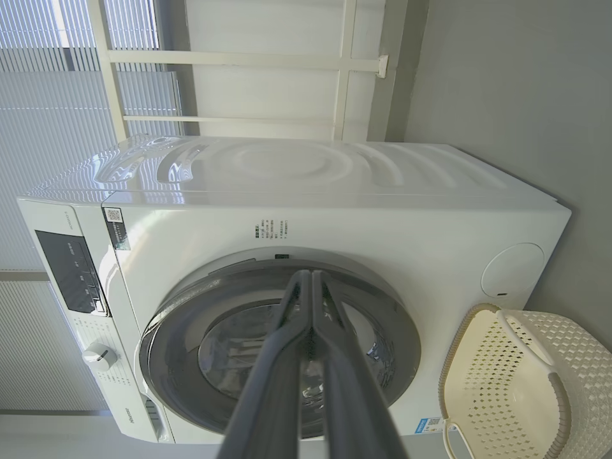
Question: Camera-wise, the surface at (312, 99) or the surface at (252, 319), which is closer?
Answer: surface at (252, 319)

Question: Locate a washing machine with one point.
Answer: (340, 210)

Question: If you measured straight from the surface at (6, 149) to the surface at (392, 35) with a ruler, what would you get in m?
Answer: 1.544

